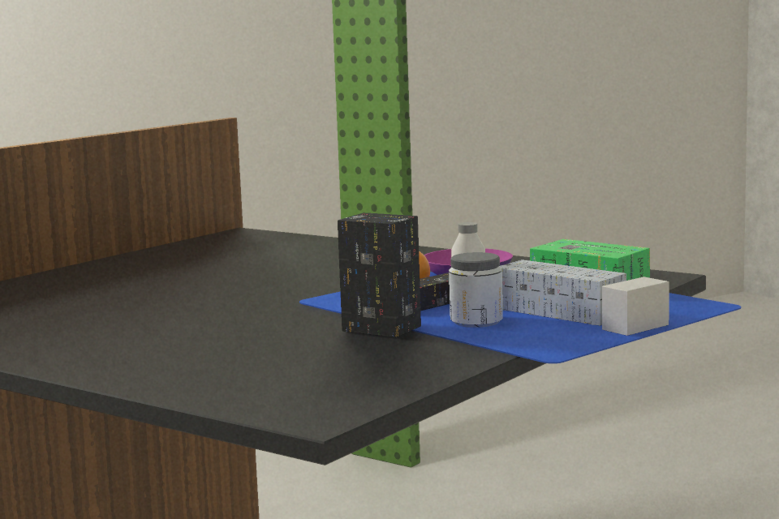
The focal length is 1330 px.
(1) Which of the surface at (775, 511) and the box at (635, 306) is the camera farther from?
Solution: the surface at (775, 511)
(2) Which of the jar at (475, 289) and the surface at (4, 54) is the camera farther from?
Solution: the surface at (4, 54)
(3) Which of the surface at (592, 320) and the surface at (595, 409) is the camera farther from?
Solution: the surface at (595, 409)
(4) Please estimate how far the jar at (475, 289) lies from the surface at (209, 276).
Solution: 2 ft
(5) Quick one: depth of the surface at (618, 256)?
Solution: 7 ft
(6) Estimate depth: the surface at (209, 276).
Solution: 8 ft
